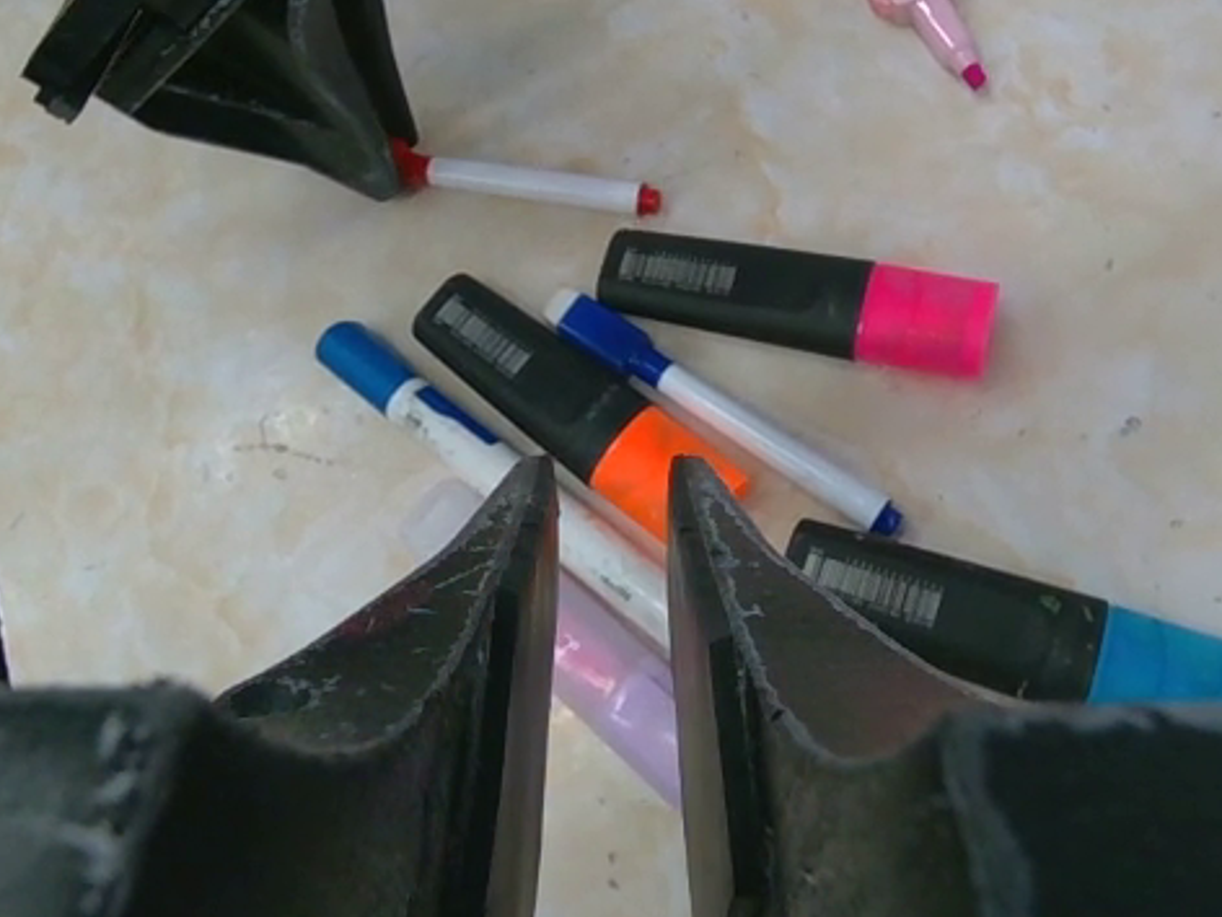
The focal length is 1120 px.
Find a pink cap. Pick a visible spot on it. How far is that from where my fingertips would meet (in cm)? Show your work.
Where the fingertips would meet: pixel (613, 486), depth ≈ 14.9 cm
Pink cap: pixel (928, 309), depth ≈ 28.2 cm
Forward = object depth − fingertip depth = 28.2 − 14.9 = 13.3 cm
Right of the fingertips ≈ 7.6 cm
Down from the fingertips ≈ -2.6 cm
Straight-line distance = √(forward² + right² + down²) = √(13.3² + 7.6² + (-2.6)²) = 15.5 cm
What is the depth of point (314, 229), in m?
0.350
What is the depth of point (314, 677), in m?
0.078
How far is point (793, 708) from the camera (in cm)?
7.0
